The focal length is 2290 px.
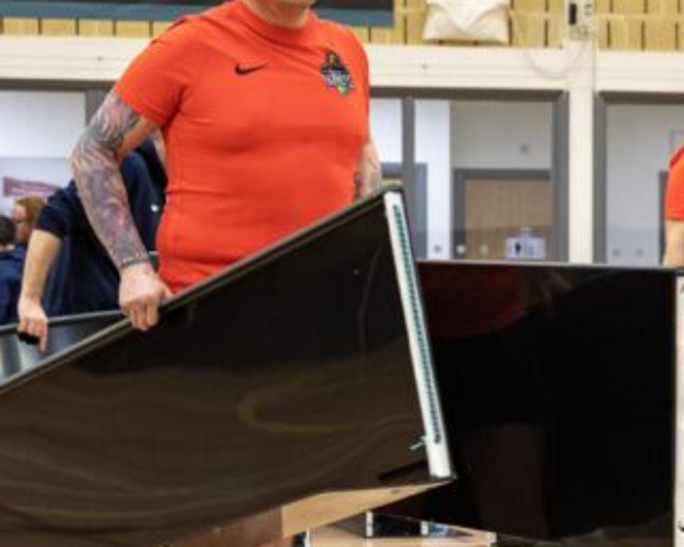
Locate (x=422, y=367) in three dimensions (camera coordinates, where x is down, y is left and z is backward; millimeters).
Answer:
(153, -132, -3748)

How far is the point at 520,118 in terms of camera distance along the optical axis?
51.0 feet

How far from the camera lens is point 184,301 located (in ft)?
13.1

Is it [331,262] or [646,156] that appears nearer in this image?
[331,262]

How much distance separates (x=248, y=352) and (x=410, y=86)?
11325 mm

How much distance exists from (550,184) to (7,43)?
3.75m

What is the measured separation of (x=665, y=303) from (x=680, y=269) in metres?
0.08

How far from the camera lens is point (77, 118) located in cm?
1515

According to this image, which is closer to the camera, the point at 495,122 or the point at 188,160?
the point at 188,160

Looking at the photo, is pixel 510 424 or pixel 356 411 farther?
pixel 510 424

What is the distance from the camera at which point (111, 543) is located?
4.04 metres

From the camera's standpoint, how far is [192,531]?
3.92 metres

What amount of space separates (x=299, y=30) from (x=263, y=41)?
73mm

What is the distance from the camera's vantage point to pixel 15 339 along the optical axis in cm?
636

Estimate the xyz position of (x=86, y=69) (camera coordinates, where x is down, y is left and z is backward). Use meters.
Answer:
(-1.31, 1.64, -14.78)

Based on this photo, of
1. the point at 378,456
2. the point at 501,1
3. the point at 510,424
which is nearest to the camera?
the point at 378,456

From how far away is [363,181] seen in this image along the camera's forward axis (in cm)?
441

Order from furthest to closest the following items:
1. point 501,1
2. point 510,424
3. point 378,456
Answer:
point 501,1, point 510,424, point 378,456

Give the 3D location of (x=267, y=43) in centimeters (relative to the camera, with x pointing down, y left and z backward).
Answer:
(-43, 14, -429)

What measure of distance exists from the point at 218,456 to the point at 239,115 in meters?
0.67

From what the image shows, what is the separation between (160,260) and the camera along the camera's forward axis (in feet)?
14.3

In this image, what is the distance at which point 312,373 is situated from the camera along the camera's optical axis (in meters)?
3.84

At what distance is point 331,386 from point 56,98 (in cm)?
1152
